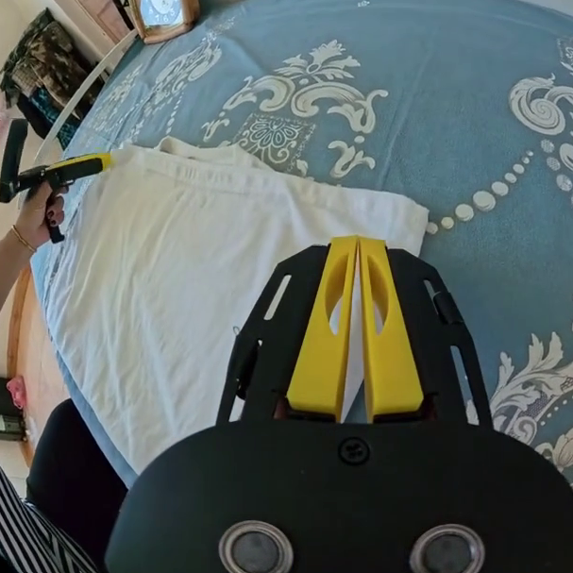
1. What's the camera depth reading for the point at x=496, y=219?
About 17.8 cm.
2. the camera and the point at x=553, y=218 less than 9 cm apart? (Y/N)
N.
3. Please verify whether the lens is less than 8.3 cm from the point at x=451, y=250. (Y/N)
N.
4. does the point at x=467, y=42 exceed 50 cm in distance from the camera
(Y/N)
N.
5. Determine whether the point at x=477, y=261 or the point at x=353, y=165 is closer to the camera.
The point at x=477, y=261.
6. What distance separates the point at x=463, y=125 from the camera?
About 20.3 cm.
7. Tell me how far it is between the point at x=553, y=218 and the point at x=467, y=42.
About 30.3 cm.
